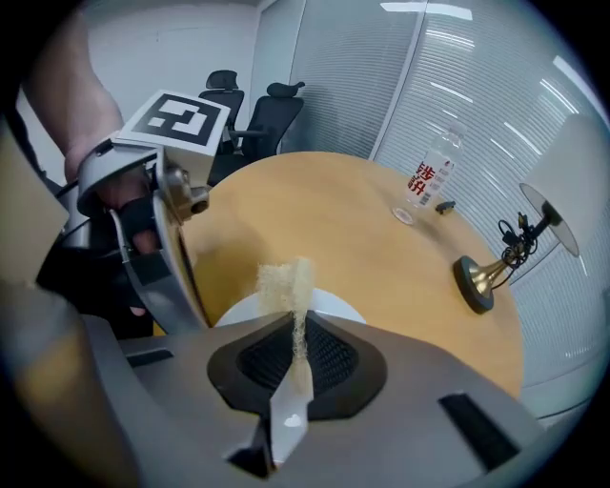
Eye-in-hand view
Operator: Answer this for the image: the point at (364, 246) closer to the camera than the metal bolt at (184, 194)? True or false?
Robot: False.
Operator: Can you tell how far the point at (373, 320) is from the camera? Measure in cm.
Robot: 13.8 cm.
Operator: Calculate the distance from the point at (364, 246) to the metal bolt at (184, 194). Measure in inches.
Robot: 8.8 in.
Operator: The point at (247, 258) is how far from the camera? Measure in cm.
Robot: 16.5 cm.
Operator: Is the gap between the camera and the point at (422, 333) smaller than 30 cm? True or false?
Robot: True.
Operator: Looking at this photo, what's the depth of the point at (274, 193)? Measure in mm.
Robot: 263 mm.
